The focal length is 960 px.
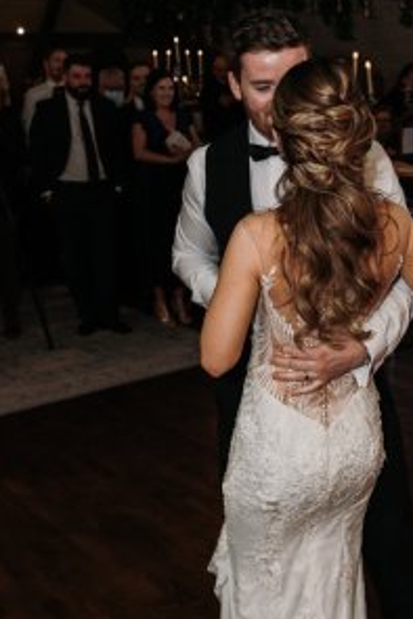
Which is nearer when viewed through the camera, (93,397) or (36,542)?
(36,542)

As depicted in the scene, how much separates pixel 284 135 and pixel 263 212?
173 millimetres

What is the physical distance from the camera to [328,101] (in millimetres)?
1522

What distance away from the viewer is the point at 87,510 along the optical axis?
12.2 feet

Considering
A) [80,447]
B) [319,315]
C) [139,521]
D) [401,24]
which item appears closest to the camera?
[319,315]

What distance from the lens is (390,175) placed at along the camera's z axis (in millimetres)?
1985

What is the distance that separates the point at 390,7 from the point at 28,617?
8.78 metres

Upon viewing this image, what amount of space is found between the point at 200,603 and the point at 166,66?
21.0 feet

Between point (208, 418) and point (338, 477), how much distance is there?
2.85m

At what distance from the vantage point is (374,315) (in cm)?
177

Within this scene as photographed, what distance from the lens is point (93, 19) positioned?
47.8ft

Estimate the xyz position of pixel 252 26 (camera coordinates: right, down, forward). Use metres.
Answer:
(0.10, -0.61, 2.04)

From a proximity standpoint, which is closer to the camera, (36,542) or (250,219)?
(250,219)

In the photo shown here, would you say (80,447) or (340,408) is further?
(80,447)

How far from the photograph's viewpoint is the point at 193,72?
32.8 ft

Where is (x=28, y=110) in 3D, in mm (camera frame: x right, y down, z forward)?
(-1323, -1488, 7253)

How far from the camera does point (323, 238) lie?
1.60m

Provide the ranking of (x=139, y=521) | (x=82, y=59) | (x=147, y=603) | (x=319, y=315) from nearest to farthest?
(x=319, y=315) < (x=147, y=603) < (x=139, y=521) < (x=82, y=59)

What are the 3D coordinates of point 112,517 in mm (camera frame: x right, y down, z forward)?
(-348, 772, 3650)

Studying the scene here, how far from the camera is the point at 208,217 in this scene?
2.21 metres

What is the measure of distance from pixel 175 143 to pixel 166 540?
3268 mm

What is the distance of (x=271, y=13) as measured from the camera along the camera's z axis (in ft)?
6.80

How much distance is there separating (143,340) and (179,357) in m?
0.43
